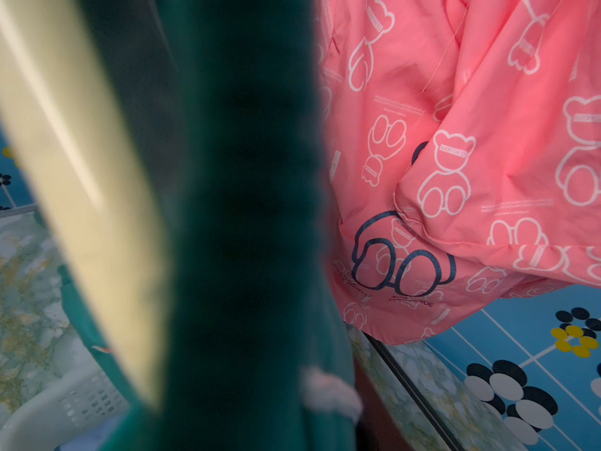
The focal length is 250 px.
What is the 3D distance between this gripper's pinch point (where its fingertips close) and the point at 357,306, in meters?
0.30

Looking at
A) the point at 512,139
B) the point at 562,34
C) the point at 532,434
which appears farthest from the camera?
the point at 532,434

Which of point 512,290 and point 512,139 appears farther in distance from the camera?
point 512,290

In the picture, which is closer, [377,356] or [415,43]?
[415,43]

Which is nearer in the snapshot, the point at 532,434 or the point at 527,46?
the point at 527,46

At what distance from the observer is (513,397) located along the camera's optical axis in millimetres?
527

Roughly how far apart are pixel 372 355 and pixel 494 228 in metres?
0.45

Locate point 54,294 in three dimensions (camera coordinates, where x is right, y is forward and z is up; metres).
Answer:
(-0.429, 0.433, -0.112)

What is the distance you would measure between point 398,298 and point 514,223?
151 millimetres

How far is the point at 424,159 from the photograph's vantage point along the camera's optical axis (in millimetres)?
211

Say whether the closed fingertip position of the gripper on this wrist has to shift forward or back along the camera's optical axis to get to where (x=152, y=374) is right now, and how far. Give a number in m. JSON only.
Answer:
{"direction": "back", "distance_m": 0.043}

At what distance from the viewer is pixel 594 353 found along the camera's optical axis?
424 mm

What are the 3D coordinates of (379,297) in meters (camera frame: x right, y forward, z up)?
(0.102, 0.332, -0.087)

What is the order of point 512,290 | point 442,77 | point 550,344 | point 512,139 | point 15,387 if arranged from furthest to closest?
point 550,344 > point 15,387 > point 512,290 > point 442,77 > point 512,139

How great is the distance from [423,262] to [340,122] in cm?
16.1

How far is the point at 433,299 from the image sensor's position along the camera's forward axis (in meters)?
0.30

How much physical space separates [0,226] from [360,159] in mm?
684

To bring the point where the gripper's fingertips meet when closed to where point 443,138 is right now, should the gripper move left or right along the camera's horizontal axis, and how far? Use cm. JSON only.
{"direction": "right", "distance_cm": 11.0}

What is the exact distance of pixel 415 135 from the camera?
0.24 meters

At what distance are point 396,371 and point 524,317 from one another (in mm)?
260

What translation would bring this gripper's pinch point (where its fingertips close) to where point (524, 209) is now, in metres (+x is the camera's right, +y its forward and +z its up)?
(0.166, 0.098, 0.060)

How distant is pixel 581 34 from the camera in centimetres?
14.8

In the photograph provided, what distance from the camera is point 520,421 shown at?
1.738 ft

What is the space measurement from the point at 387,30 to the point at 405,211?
0.14 m

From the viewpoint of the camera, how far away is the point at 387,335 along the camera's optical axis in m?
0.39

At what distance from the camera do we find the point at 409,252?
0.27m

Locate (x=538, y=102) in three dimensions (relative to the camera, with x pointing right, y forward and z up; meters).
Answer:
(0.162, 0.173, 0.079)
